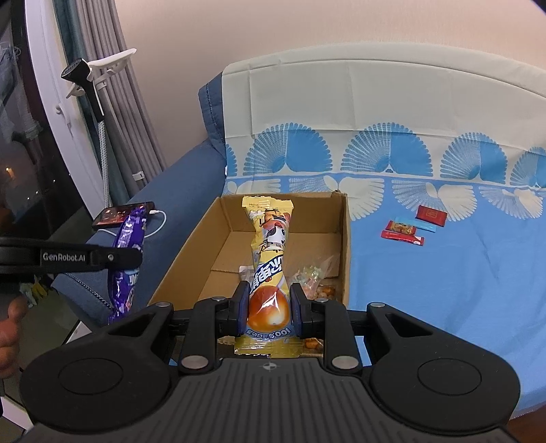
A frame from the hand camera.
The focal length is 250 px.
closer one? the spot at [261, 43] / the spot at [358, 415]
Looking at the spot at [261, 43] and the spot at [358, 415], what sits nearer the lens is the spot at [358, 415].
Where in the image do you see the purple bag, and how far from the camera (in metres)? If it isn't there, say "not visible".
[124, 287], 0.200 metres
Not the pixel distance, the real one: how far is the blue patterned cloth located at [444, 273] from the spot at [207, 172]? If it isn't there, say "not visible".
Between the blue patterned cloth located at [444, 273] and the spot at [207, 172], the distance is 0.674 metres.
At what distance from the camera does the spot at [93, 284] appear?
The distance between the lens and the spot at [93, 284] is 0.380 metres.
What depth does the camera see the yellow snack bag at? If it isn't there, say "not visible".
The camera sees the yellow snack bag at a depth of 0.150 metres.
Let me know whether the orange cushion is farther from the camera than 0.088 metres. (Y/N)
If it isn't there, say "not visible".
not visible
